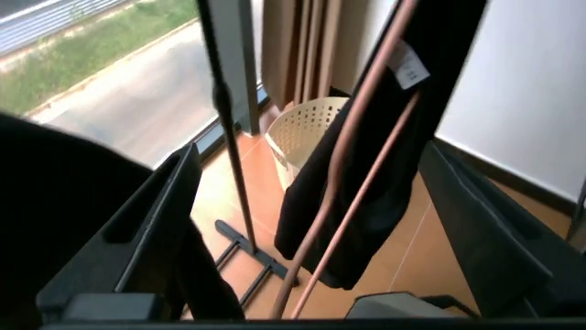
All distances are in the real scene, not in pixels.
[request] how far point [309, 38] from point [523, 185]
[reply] 3.9 ft
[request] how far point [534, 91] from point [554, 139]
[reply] 0.8 ft
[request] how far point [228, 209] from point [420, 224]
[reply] 2.7 ft
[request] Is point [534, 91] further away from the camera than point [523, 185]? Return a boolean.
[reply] false
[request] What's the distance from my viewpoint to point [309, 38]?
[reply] 4.2 ft
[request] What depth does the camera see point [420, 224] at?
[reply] 4.2 ft
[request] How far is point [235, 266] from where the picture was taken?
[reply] 3.8 ft
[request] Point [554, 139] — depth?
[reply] 3.8 ft
